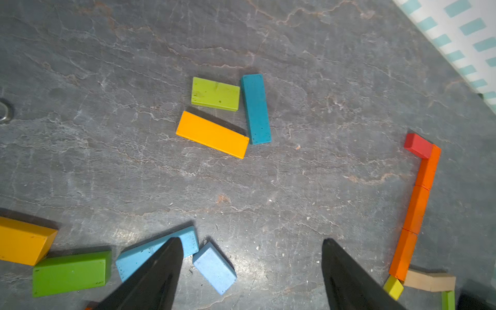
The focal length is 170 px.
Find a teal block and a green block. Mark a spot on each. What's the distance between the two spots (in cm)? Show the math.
Teal block: at (252, 81), depth ~ 23.9 cm
Green block: at (73, 272), depth ~ 18.3 cm
Offset in the image plane ~ 28.4 cm
Depth offset = 23.9 - 18.3 = 5.6 cm
Straight-line distance = sqrt(offset in the image plane**2 + depth offset**2) = sqrt(28.4**2 + 5.6**2) = 28.9 cm
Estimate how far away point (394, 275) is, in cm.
34.1
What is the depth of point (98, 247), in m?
0.201
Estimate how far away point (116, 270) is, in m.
0.207
